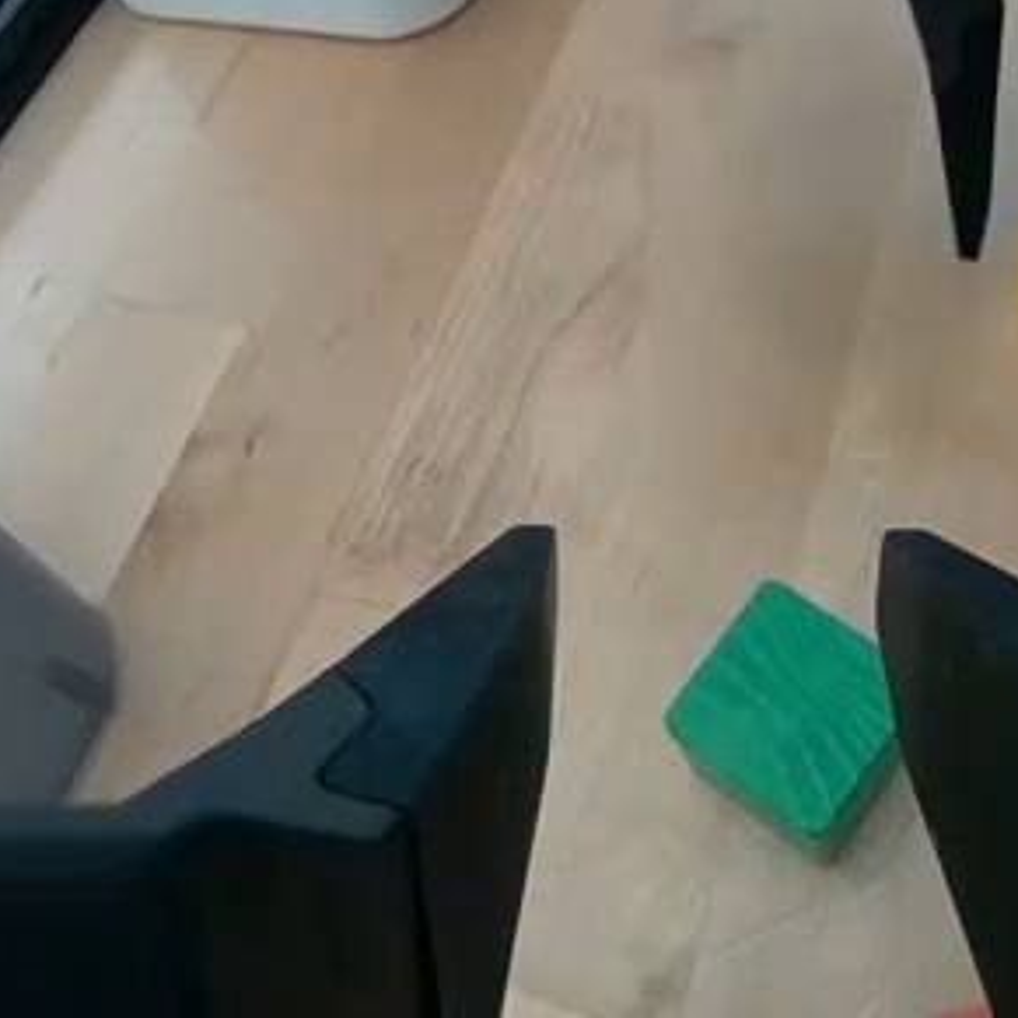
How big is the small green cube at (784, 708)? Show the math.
Physical size ≈ 3.2 cm
Edges: (711, 655), (884, 780)
Size in the image = √((884 - 711)² + (780 - 655)²) = 213 px
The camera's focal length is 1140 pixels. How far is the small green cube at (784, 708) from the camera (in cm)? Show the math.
Distance = focal length · physical size / size in the image = 1140 · 3.2 / 213 = 17.1 cm
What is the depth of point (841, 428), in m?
0.227
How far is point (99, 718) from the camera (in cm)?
22.5
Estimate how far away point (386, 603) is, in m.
0.228
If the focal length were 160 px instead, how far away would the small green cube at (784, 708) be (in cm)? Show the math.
Distance = focal length · physical size / size in the image = 160 · 3.2 / 213 = 2.4 cm
